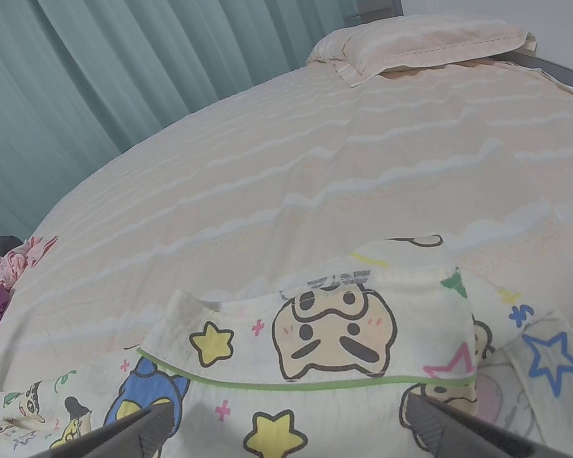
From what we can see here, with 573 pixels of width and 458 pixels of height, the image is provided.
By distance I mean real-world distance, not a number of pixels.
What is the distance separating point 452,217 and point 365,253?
0.060m

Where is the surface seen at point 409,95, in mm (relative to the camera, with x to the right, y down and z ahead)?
(166, -190, 312)

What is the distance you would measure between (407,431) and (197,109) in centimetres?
154.4

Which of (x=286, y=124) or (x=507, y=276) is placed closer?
(x=507, y=276)

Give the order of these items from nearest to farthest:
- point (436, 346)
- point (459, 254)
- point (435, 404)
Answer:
point (435, 404) → point (436, 346) → point (459, 254)

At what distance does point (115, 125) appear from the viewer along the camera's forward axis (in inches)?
50.05

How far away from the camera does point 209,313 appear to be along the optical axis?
0.125 meters

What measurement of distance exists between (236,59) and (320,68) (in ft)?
2.189

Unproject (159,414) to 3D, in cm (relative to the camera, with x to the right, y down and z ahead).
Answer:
(-4.7, 6.4, 6.6)

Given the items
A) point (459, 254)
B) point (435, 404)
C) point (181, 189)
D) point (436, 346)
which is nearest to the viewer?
point (435, 404)

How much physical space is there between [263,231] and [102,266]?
0.213 m

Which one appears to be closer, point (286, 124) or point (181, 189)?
point (181, 189)

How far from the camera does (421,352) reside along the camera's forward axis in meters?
0.082

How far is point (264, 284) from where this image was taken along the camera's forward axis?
0.144 metres

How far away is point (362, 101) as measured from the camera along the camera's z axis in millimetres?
336

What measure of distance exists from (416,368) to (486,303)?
4.6cm

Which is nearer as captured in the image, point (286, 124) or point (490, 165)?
point (490, 165)

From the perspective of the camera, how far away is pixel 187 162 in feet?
1.323

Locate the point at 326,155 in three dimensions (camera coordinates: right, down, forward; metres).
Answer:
(0.038, -0.071, 0.239)

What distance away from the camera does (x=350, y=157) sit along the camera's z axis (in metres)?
0.223

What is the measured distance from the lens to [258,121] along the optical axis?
1.405ft

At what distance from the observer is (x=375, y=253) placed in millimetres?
128

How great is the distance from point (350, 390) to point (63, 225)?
33.16 inches
